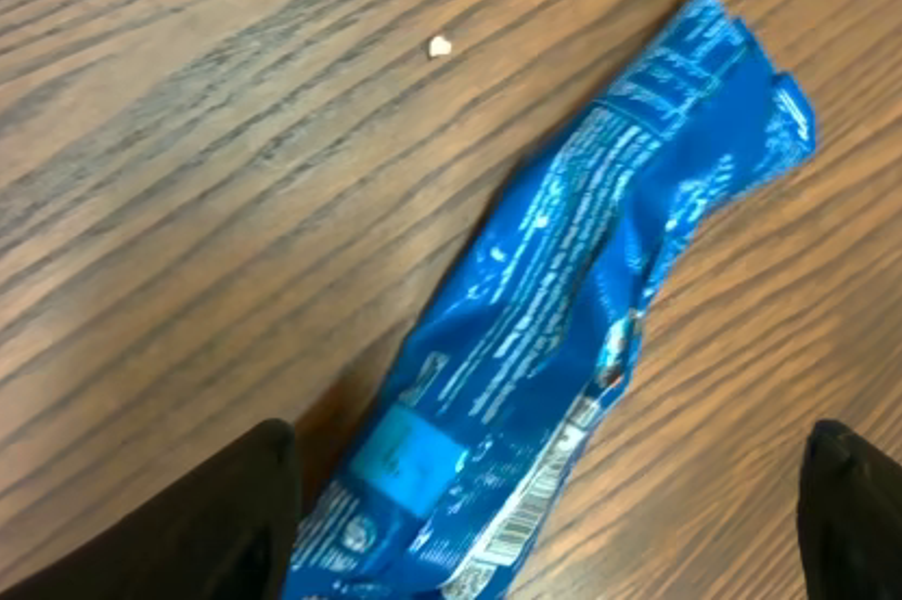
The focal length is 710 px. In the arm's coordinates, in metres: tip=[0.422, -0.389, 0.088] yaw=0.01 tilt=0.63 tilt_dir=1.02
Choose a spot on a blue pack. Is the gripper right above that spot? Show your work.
Blue pack: at (506, 382)
Spot straight below the gripper: (414, 369)
Offset right in the image ~ 0.020 m
Offset up in the image ~ -0.002 m
Image right, in the arm's axes = (cos(yaw), sin(yaw)) = (cos(0.01), sin(0.01)) = (1.000, 0.010)
Image up, in the arm's axes = (-sin(yaw), cos(yaw)) = (-0.010, 1.000)
Move = offset right * image right + offset up * image up = 0.020 * (1.000, 0.010) + (-0.002) * (-0.010, 1.000) = (0.020, -0.002) m
Goal = tip + move = (0.422, -0.389) + (0.020, -0.002) = (0.442, -0.391) m
Distance to move = sqrt(0.020**2 + (-0.002)**2) = 0.02010 m
Lined up (within 0.02 m)? 0.02010 >= 0.02, so no
